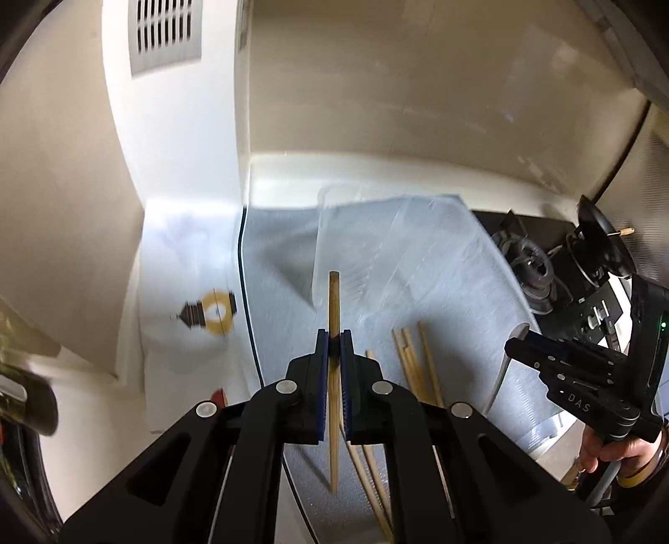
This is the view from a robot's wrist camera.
- depth check: the printed white sheet at pixel x=196, y=301 vs the white cloth at pixel x=421, y=270, which is farther
- The white cloth
- Okay, point x=486, y=359 versus point x=126, y=227: which one's closer to the camera?
- Point x=126, y=227
- Taking depth into account, what's the distance between the printed white sheet at pixel x=196, y=301 and the white cloth at pixel x=421, y=270? Round it.
- 31 centimetres
- If I'm looking through this camera, how far away is point x=451, y=133? Round it.
- 43 centimetres
- Relative to the camera, is point x=190, y=281 farther off than point x=521, y=336?
- Yes
- Say which is more distant from the camera: point x=136, y=280 or point x=465, y=360.
- Point x=465, y=360
